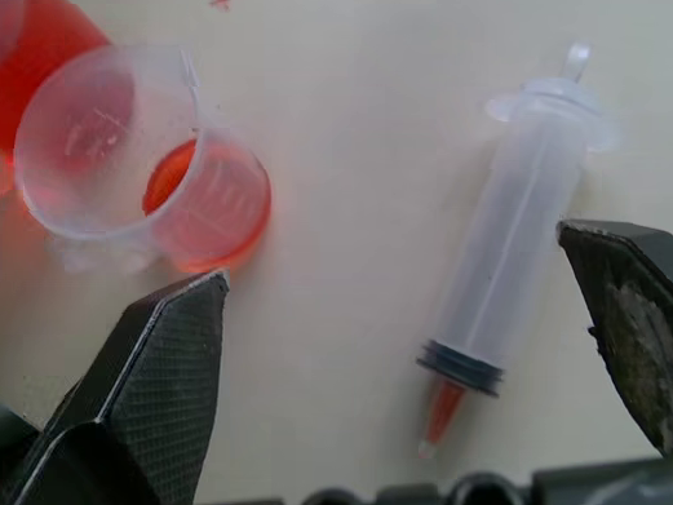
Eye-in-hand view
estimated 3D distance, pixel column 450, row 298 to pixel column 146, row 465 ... 6.6 in
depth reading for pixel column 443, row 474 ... 8.3 in
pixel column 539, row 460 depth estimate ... 8.0 in
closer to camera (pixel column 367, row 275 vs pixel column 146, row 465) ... pixel column 146, row 465
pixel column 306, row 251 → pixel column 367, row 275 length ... 1.3 in
